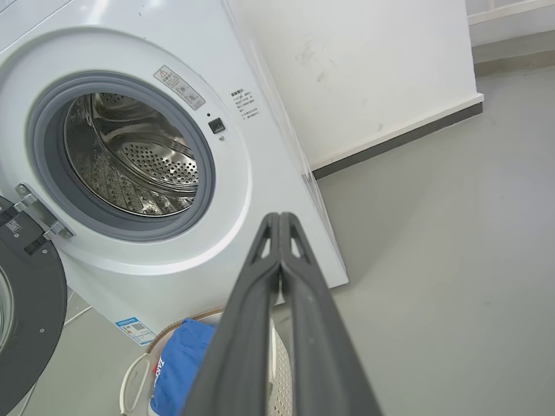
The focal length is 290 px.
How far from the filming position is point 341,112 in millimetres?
1058

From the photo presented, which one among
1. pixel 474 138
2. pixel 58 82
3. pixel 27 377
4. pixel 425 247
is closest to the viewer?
pixel 58 82

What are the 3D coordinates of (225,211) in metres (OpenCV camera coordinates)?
(-0.107, 0.007, 0.580)

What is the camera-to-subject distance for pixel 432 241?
0.712 m

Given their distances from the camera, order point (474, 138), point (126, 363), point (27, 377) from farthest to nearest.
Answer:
point (474, 138) > point (126, 363) > point (27, 377)

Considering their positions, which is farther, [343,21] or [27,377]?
[343,21]

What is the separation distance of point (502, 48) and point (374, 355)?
151.6 centimetres

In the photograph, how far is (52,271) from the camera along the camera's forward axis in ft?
1.846

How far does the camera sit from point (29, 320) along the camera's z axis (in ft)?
1.712

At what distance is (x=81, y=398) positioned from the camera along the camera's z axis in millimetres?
789

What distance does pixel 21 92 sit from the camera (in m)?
0.448

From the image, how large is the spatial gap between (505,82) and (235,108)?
1.267 meters

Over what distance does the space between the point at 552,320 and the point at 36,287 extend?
93.6 cm

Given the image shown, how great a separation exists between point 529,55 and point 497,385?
4.417 feet

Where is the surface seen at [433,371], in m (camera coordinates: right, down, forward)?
(0.272, 0.285, 0.495)

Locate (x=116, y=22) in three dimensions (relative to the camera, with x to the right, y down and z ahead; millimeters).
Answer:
(-225, -259, 387)

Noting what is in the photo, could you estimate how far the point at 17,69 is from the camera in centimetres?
42.7

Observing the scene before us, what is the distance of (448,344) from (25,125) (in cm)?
85.0

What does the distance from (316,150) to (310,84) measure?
0.252 m

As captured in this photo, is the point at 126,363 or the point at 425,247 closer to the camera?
the point at 425,247

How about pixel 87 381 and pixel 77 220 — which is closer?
pixel 77 220

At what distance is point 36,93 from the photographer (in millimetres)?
450

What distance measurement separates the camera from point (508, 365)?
0.453 m
